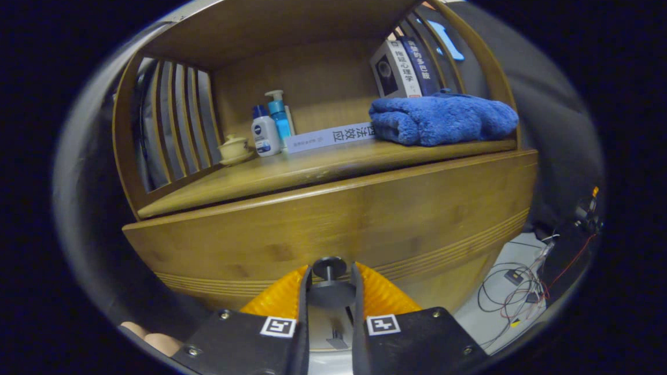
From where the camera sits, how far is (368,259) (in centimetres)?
15.3

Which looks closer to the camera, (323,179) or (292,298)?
(292,298)

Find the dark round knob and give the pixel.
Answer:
(329, 267)

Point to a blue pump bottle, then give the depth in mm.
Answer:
(279, 117), 398 mm

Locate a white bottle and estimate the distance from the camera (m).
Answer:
(264, 134), 0.386 m

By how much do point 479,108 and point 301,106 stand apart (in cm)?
43.2

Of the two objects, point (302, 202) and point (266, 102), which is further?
point (266, 102)

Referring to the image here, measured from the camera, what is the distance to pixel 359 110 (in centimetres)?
47.4

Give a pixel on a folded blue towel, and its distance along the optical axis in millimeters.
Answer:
(442, 119), 144 millimeters

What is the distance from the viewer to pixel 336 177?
15.4 centimetres

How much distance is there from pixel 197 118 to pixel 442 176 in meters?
0.495

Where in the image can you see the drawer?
(282,237)

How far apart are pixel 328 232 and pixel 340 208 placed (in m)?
0.024

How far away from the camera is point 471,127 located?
0.142 metres

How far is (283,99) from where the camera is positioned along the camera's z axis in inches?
17.70

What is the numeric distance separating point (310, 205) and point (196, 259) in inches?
5.64

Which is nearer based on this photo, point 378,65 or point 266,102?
point 378,65

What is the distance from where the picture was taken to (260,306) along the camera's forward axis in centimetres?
7.6

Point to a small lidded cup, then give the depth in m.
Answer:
(234, 148), 0.393 m

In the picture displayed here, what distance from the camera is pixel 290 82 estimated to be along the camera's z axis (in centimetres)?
43.4

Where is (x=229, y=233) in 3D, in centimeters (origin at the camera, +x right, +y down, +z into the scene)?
(-8.7, 4.2, 13.7)

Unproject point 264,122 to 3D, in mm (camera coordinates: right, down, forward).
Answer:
(-151, -168, 377)

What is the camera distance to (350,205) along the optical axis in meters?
0.138
